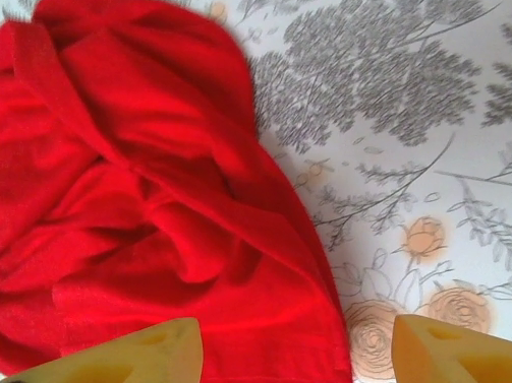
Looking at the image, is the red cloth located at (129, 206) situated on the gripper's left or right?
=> left
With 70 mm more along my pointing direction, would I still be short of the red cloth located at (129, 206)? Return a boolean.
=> true
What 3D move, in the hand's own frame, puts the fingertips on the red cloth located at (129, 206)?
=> 95 mm to the left; 39 mm down; 136 mm forward
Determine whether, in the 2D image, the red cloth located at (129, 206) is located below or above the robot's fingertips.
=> above
